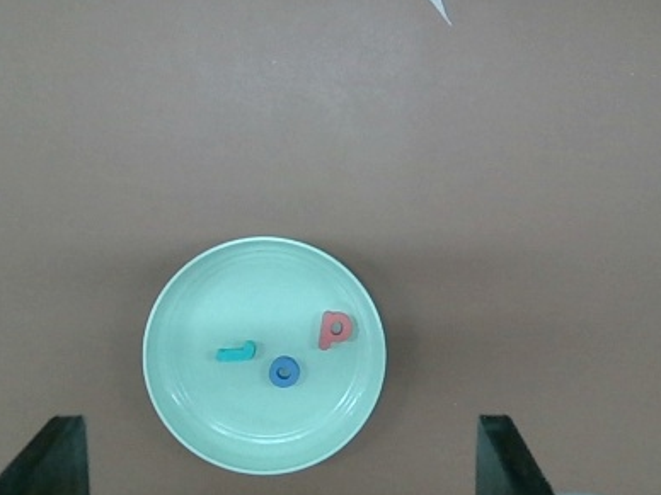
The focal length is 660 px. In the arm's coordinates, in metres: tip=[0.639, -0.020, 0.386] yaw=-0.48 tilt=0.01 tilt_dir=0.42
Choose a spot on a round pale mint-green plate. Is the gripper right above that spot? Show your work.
Round pale mint-green plate: at (264, 291)
Spot straight below the gripper: (310, 218)
Gap right in the picture ≈ -0.040 m
Gap up in the picture ≈ -0.060 m
Picture right, in the arm's axes = (cos(yaw), sin(yaw)) = (cos(-0.48), sin(-0.48)) = (0.887, -0.462)
Picture up, in the arm's axes = (-sin(yaw), cos(yaw)) = (0.462, 0.887)
Move = gap right · picture right + gap up · picture up = -0.040 · (0.887, -0.462) + (-0.060) · (0.462, 0.887) = (-0.063, -0.035) m
Target = tip + move = (0.639, -0.020) + (-0.063, -0.035) = (0.576, -0.055) m
Distance to move = √((-0.063)² + (-0.035)²) = 0.072 m
Lined up (within 0.02 m)? 0.072 ≥ 0.02, so no
